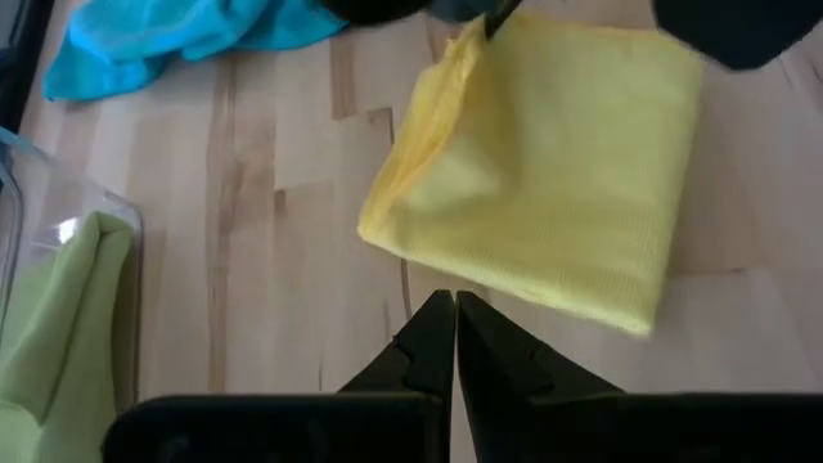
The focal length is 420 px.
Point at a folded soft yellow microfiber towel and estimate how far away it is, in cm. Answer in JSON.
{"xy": [553, 180], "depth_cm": 21.8}
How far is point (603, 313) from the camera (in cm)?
19.1
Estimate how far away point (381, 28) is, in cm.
30.3
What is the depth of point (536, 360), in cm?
6.8
